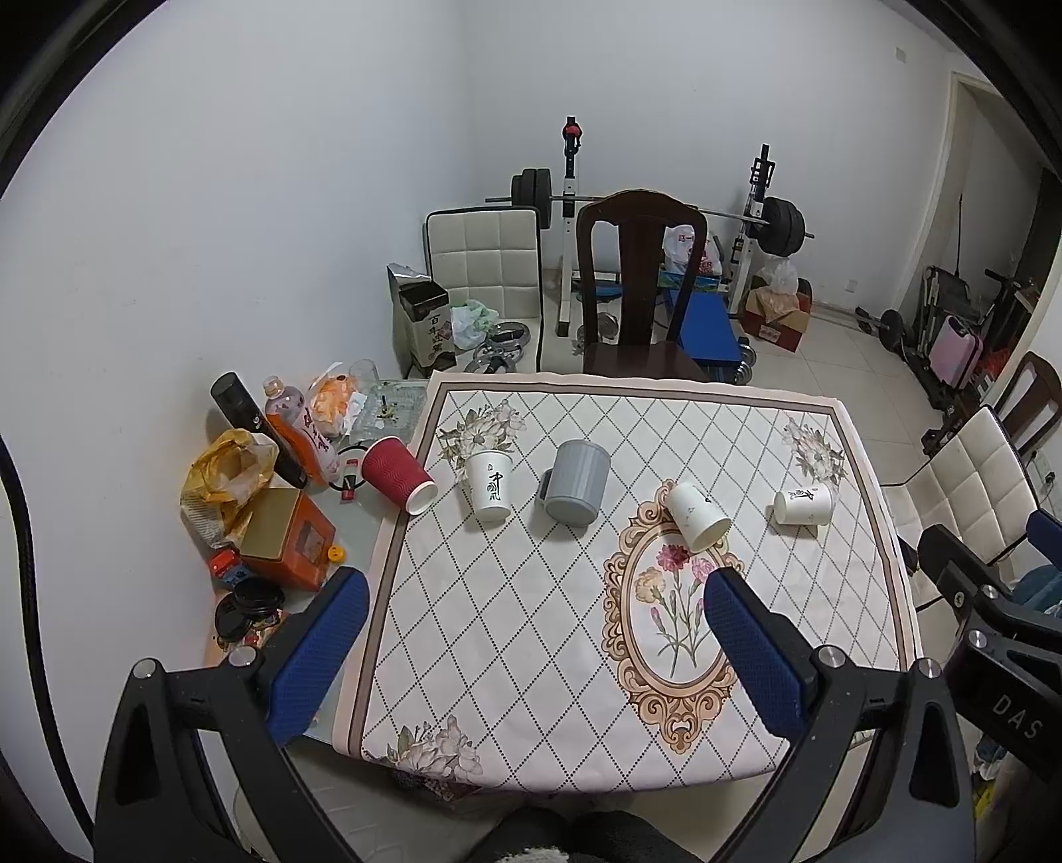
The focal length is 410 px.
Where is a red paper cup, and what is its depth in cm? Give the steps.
Location: (396, 476)
Edges: (369, 447), (429, 507)
Apparent span = sqrt((429 - 369)^2 + (507 - 447)^2) = 85 px
Actual span ≈ 13.1 cm
Distance = focal length * actual span / apparent span = 410 * 13.1 / 85 = 63.2 cm
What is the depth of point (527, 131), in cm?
164.4
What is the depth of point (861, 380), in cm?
186.5
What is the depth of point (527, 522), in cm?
60.3
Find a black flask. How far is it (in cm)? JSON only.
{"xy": [257, 424], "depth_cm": 51.6}
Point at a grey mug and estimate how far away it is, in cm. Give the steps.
Location: (576, 481)
Edges: (562, 524), (588, 440)
Apparent span = sqrt((588 - 562)^2 + (524 - 440)^2) = 88 px
Actual span ≈ 12.6 cm
Distance = focal length * actual span / apparent span = 410 * 12.6 / 88 = 58.7 cm
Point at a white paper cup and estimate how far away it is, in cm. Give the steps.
Location: (490, 484)
Edges: (486, 523), (488, 450)
Apparent span = sqrt((488 - 486)^2 + (523 - 450)^2) = 73 px
Actual span ≈ 10.7 cm
Distance = focal length * actual span / apparent span = 410 * 10.7 / 73 = 60.1 cm
